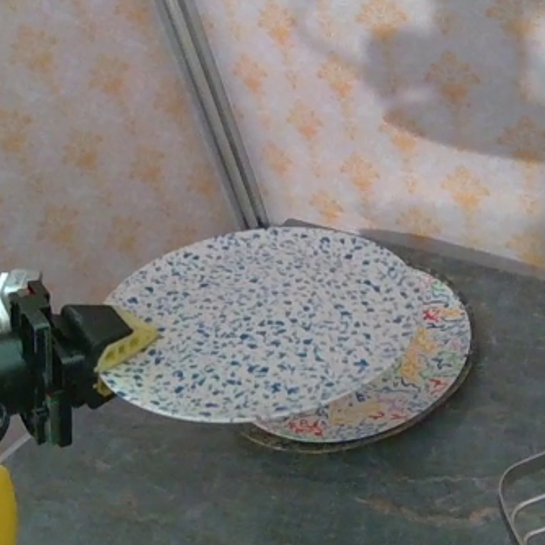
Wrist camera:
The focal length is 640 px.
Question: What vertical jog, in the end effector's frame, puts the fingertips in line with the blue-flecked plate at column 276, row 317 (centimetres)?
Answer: 18.1 down

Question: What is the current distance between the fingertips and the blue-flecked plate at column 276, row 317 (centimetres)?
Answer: 38.8

